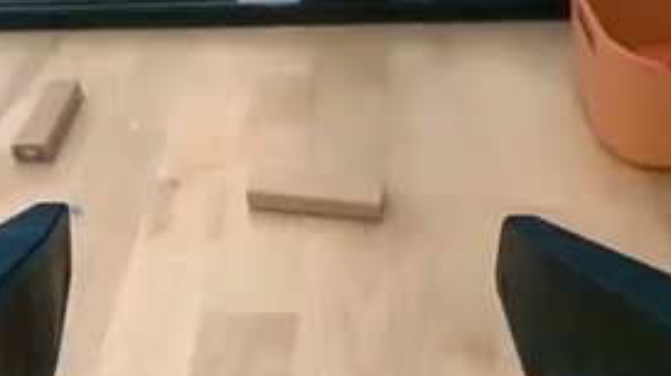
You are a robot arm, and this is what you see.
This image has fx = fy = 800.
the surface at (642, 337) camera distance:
84 millimeters
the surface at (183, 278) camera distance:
417 millimeters
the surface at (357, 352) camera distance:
382 millimeters
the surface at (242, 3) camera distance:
602 millimeters
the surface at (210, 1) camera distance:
613 millimeters
